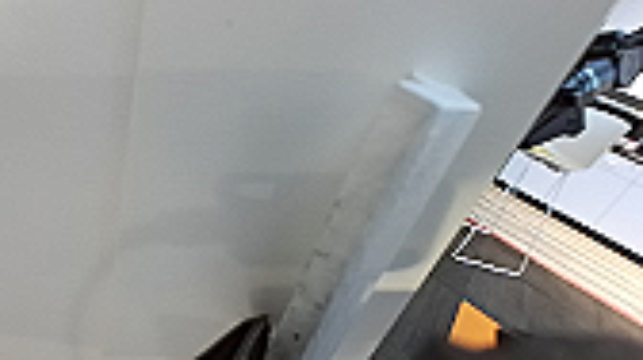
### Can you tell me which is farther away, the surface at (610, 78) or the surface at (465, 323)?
the surface at (465, 323)

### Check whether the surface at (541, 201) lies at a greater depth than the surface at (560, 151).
yes

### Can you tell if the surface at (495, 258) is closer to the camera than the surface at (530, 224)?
yes

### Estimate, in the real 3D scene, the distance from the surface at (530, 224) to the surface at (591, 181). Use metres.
about 0.7 metres

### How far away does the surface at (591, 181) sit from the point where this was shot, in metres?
about 3.1 metres

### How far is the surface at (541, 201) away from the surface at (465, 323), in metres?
about 2.1 metres

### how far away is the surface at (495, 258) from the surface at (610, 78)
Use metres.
about 2.2 metres

